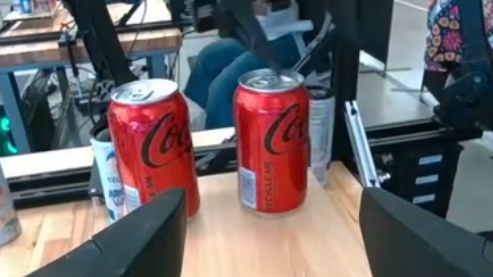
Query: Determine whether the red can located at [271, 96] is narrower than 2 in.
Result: No
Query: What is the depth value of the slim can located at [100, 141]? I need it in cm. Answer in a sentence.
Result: Along the camera's viewing axis, the slim can located at [100, 141] is 55.8 cm out.
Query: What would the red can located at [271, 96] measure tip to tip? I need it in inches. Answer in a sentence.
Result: The object referred to as the red can located at [271, 96] is roughly 5.1 in long.
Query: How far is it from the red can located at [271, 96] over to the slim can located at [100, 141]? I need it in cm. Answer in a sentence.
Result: A straight line from the red can located at [271, 96] to the slim can located at [100, 141] would be 29.3 cm long.
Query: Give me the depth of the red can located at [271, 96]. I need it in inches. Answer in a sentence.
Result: Relative to the camera, the red can located at [271, 96] sits at a depth of 14.0 in.
